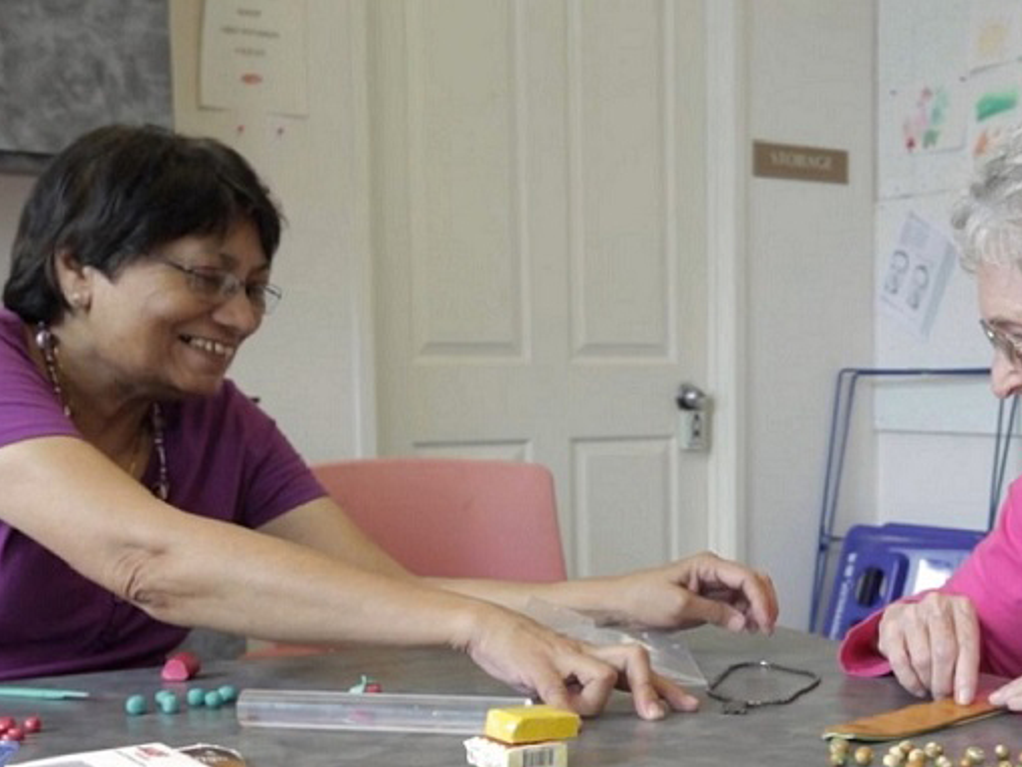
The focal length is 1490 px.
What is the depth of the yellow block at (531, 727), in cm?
114.9
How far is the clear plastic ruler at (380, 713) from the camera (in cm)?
130.3
